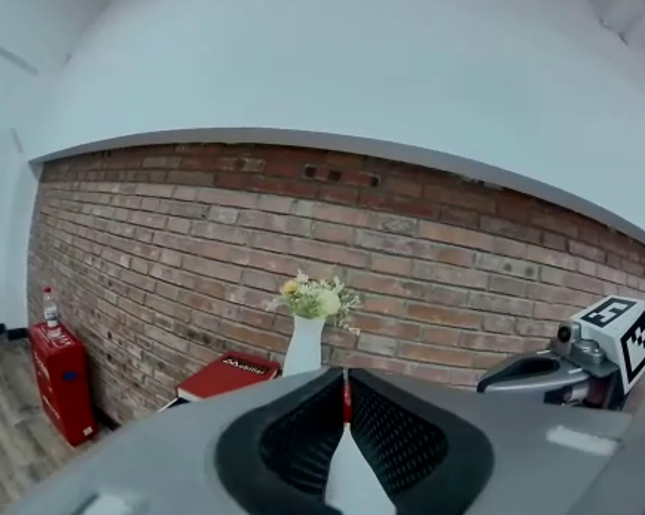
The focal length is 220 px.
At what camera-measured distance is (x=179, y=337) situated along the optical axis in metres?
0.710

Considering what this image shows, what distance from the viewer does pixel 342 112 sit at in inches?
19.77

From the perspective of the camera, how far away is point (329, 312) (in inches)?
19.57

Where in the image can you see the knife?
(345, 397)

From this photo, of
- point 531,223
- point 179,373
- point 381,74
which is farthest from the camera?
point 179,373

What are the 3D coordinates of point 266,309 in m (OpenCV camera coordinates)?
(-0.169, 0.156, 0.660)

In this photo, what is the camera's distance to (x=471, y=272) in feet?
1.856

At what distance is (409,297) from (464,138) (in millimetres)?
444

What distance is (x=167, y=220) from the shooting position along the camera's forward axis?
2.428ft

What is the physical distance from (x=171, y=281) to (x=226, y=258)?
248mm

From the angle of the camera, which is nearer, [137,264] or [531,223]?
[531,223]

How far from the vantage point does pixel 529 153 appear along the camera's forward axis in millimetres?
419

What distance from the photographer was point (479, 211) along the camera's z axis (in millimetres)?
569

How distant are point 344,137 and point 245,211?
372 mm

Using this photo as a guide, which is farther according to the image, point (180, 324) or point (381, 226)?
point (180, 324)

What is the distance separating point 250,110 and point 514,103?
2.443 ft

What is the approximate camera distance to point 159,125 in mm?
601

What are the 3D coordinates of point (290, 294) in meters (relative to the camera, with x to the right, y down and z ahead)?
(-0.077, 0.089, 0.533)
